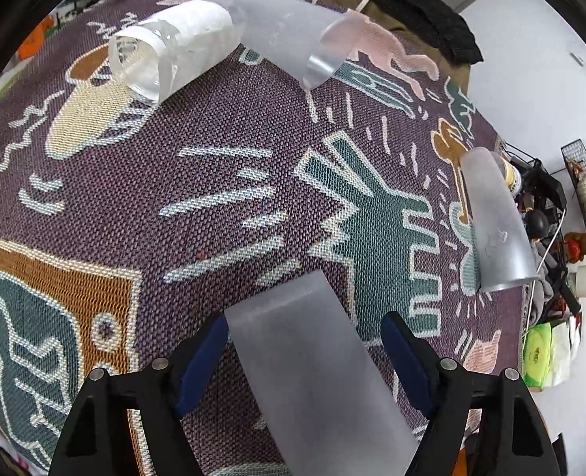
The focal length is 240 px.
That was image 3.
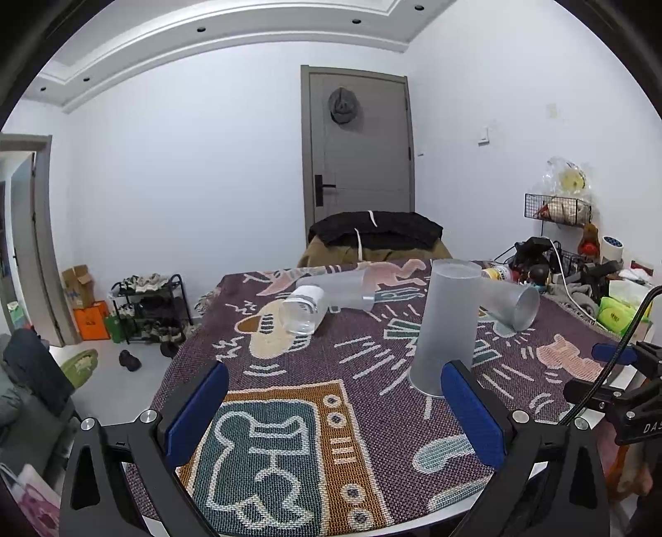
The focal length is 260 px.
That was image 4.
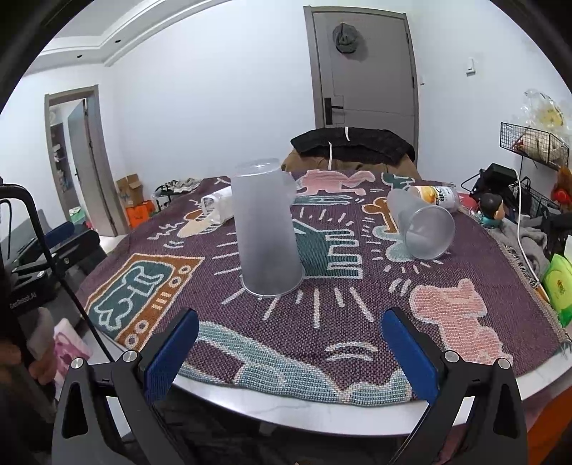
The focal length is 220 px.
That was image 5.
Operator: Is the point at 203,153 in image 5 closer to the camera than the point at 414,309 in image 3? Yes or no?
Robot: No.
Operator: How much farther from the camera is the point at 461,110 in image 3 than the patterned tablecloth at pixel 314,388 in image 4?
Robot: 1.9 in.
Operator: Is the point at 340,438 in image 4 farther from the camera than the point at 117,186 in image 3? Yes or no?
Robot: Yes.
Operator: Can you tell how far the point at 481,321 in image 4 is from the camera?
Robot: Approximately 16.9 in.
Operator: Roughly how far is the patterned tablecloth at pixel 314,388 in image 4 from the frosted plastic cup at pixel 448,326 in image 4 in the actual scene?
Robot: Approximately 6.9 in.
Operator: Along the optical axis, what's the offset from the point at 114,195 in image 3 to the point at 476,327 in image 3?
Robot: Approximately 3.7 in.
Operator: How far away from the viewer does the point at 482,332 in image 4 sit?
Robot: Approximately 15.5 in.
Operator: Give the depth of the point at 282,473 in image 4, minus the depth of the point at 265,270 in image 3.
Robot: 1.4 in.
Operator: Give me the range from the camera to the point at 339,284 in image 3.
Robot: Approximately 6.4 in.
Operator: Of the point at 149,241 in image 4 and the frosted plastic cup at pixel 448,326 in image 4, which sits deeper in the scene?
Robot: The point at 149,241 in image 4.
